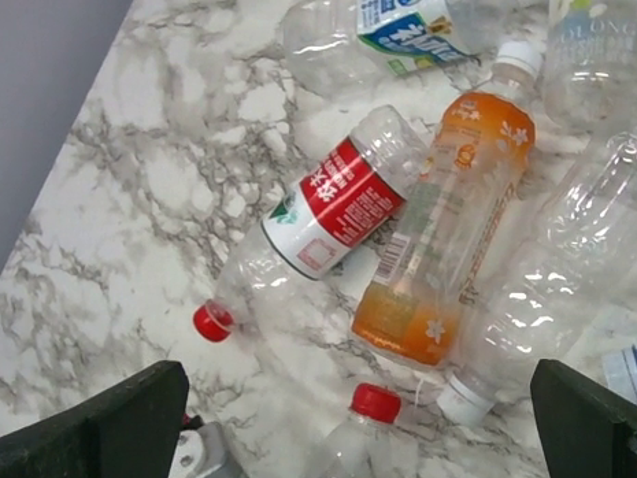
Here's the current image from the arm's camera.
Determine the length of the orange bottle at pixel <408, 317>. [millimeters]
221 mm

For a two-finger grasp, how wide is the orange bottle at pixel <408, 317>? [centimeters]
5.7 cm

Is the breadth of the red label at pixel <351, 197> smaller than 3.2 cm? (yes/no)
no

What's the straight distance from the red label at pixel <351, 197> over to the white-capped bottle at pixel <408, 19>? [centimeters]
13.1 cm

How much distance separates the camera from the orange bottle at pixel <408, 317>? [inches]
14.4 in

